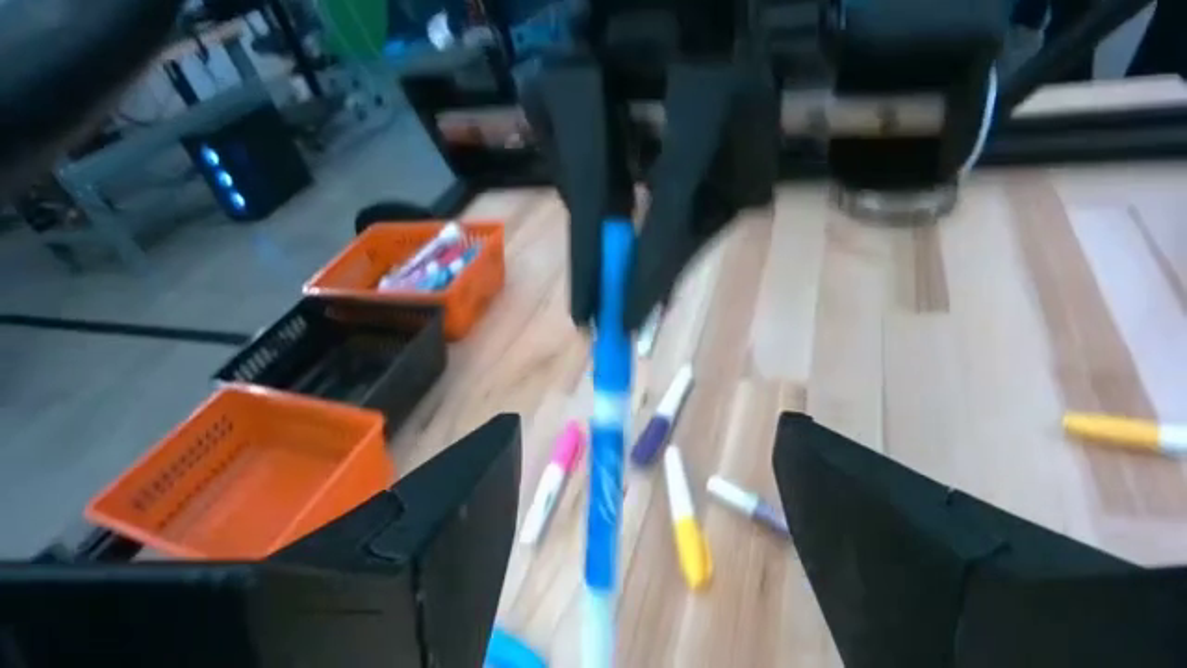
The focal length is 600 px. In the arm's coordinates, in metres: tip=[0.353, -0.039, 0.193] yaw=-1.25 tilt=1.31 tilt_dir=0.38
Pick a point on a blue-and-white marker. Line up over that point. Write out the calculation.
Blue-and-white marker: pixel (607, 401)
Going straight down, the gripper lands: below the image
Gap right in the image ≈ -0.013 m
Gap up in the image ≈ 0.042 m
Image right, in the arm's axes = (cos(yaw), sin(yaw)) = (cos(-1.25), sin(-1.25)) = (0.315, -0.949)
Image up, in the arm's axes = (-sin(yaw), cos(yaw)) = (0.949, 0.315)
Move = gap right · image right + gap up · image up = -0.013 · (0.315, -0.949) + 0.042 · (0.949, 0.315) = (0.036, 0.026) m
Goal = tip + move = (0.353, -0.039) + (0.036, 0.026) = (0.389, -0.013) m
Distance to move = √(0.036² + 0.026²) = 0.044 m
Lined up before the move (within 0.02 m)? 0.044 ≥ 0.02, so no
